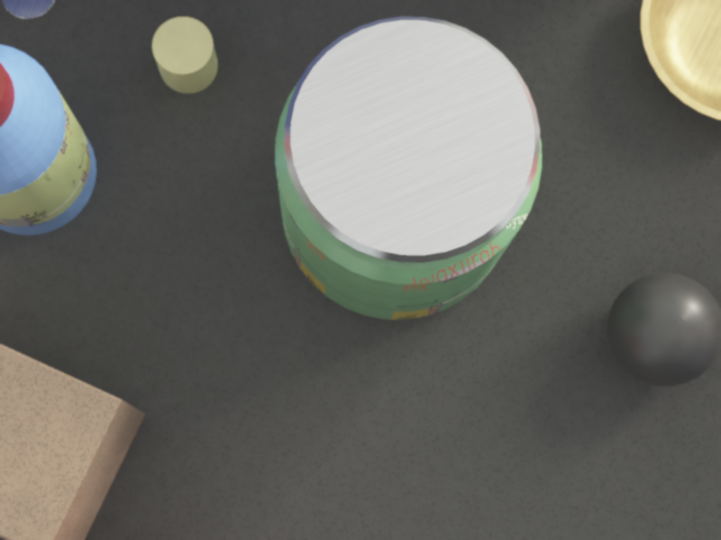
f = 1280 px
Estimate how far from the lens the cylinder at (185,55) is. Tell me briefly. Maybe 19.5 inches.
How far is point (601,444) from where the picture was taken? Tell me briefly. Close to 19.5 inches.
So how far away from us is the jar at (406,166) in this picture? Answer in a sentence. Its depth is about 16.0 inches.
Which lies at a shorter distance from the camera: point (315,193) or point (77,13)? Tell me briefly. Should be point (315,193).
